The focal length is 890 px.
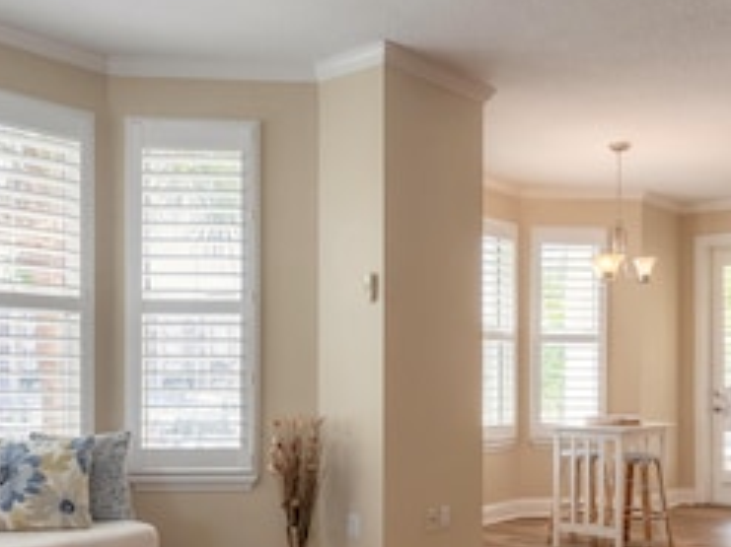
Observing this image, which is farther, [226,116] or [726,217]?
[726,217]

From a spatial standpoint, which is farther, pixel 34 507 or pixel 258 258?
pixel 258 258

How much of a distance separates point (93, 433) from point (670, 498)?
208 inches

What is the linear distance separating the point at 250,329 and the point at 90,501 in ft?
3.79

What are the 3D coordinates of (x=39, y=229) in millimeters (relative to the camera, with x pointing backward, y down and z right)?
(-4537, -187, -1546)

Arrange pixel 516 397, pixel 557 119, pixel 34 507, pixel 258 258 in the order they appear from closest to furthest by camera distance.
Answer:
pixel 34 507 → pixel 258 258 → pixel 557 119 → pixel 516 397

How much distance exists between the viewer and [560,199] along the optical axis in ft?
25.2

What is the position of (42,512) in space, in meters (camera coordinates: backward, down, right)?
(-4.05, 1.09, -1.43)

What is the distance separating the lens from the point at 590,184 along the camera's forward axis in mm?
7461

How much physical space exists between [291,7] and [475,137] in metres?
1.37

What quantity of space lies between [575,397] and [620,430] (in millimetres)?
1702

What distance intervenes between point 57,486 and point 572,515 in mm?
3593

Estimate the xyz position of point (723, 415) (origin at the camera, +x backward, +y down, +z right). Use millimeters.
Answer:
(-7718, 1289, 3247)

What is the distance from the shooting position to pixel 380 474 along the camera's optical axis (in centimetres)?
439

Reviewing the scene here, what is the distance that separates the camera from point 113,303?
15.5 ft

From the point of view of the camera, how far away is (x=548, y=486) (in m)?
7.38

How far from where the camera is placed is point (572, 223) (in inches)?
301

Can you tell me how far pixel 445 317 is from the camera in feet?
15.7

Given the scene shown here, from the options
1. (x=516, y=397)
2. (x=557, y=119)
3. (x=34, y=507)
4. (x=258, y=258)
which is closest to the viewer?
(x=34, y=507)

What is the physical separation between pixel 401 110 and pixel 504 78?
27.8 inches

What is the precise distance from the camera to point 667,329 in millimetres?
7920

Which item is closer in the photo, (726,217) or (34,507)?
(34,507)

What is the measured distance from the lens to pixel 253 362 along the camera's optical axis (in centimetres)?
474
